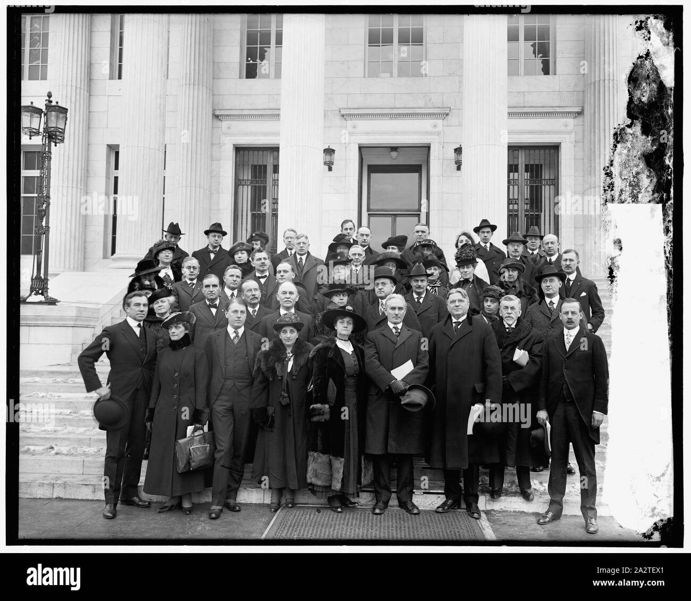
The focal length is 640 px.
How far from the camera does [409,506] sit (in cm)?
668

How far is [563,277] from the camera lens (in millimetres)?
7426

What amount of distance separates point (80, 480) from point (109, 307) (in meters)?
4.00

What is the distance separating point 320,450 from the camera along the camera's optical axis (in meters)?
6.59

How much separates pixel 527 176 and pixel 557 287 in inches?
295

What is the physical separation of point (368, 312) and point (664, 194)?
11.7ft

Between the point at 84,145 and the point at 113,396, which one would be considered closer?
the point at 113,396

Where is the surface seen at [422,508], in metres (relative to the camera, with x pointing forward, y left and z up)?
(6.91, -0.83, -2.23)

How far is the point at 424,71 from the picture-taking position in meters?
14.2

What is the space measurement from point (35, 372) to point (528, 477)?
6593 mm

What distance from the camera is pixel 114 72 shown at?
14.5 m

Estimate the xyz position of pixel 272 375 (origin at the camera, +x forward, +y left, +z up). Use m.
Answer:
(6.67, 0.75, -0.78)

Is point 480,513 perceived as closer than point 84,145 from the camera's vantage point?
Yes

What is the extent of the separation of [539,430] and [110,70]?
12532 mm

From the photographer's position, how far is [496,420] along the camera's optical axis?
657 cm

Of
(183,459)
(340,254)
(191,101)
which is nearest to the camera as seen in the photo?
(183,459)

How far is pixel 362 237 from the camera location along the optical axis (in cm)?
900

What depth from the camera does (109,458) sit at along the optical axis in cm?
657

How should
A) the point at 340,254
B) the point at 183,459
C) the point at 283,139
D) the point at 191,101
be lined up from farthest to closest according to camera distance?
the point at 191,101, the point at 283,139, the point at 340,254, the point at 183,459

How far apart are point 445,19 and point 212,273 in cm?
878

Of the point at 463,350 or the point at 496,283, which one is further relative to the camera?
the point at 496,283

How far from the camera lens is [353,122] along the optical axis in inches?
561

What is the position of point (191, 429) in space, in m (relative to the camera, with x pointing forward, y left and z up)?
(6.61, 1.59, -1.33)
